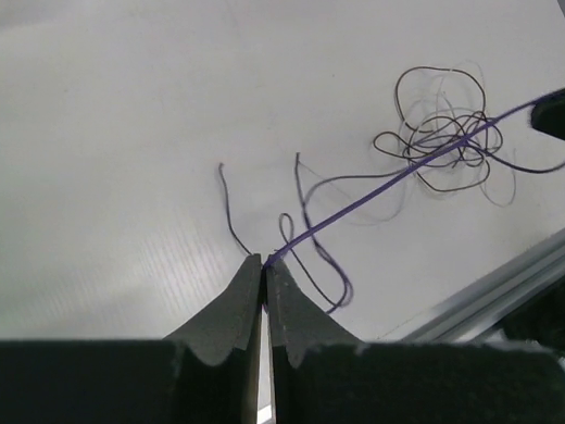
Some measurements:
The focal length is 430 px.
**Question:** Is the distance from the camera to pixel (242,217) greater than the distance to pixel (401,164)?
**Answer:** no

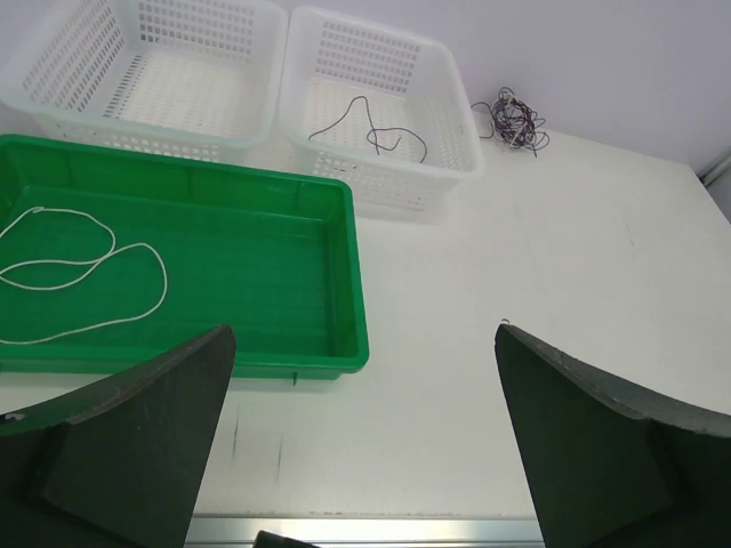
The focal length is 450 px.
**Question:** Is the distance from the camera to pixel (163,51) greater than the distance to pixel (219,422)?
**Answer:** yes

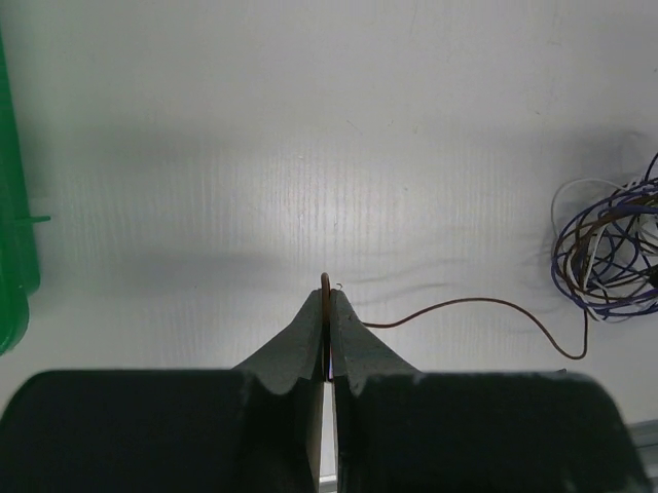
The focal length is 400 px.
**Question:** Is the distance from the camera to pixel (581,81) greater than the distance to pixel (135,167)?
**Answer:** yes

